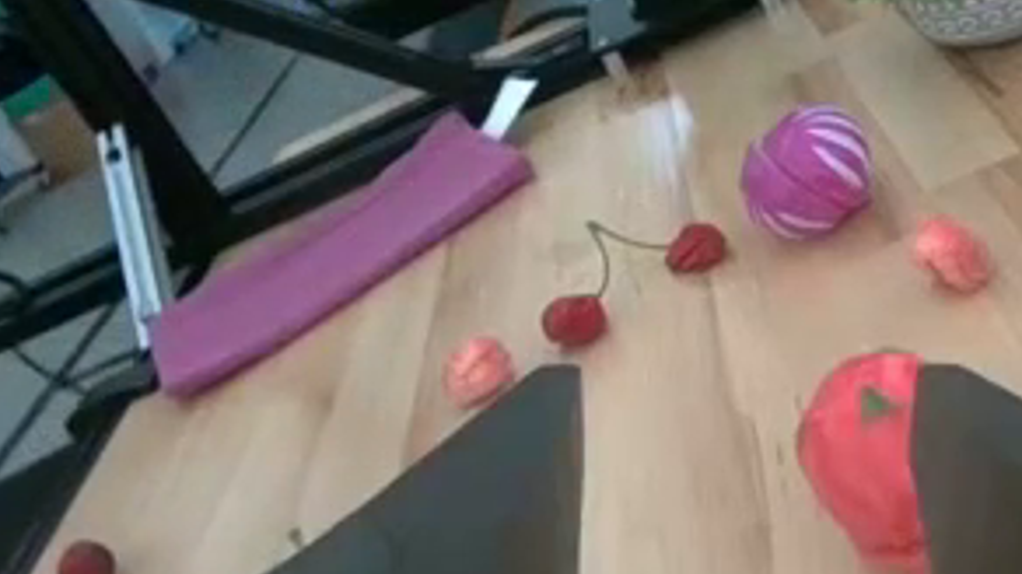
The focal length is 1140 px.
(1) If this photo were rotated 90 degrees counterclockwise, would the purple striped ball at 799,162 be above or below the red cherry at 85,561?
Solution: above
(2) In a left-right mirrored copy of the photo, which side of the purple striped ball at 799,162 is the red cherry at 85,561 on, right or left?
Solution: right
